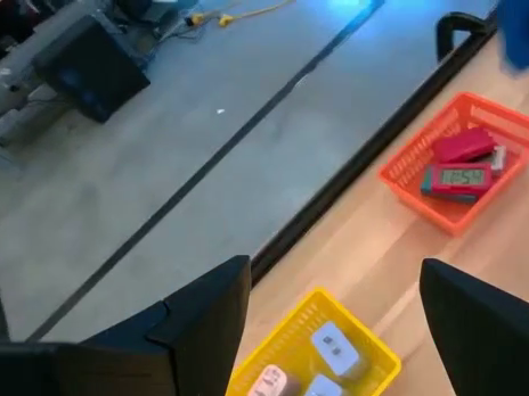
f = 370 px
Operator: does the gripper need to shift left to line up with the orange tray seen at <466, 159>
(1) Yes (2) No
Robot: 2
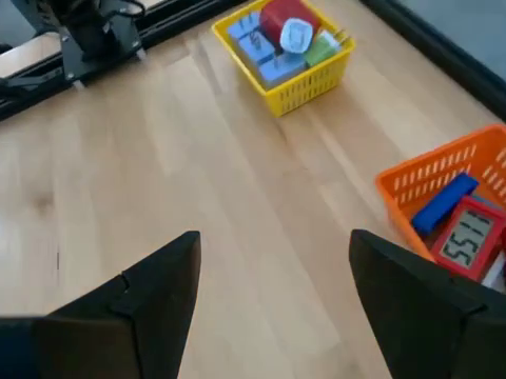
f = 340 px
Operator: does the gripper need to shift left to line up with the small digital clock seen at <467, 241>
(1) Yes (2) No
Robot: 2
